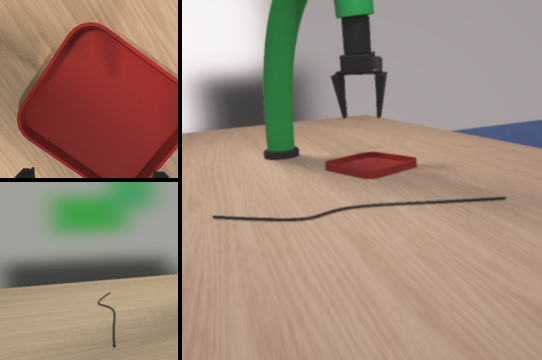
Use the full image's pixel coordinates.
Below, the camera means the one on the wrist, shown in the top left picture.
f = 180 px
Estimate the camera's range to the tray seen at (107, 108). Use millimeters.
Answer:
199
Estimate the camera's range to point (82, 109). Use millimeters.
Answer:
202
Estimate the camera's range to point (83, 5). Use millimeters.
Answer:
189
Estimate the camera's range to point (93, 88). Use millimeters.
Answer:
198
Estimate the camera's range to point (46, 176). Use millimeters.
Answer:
221
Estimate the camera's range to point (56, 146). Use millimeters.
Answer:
211
